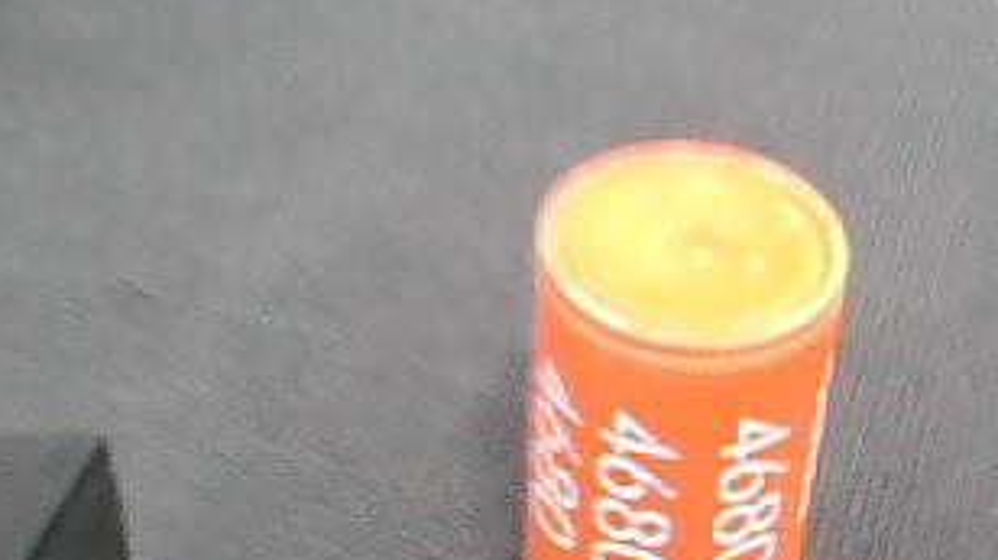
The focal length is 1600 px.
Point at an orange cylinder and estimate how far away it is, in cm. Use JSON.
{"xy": [688, 257], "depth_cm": 23.5}
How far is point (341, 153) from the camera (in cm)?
38.6
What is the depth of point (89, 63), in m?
0.411
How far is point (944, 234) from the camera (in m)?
0.374
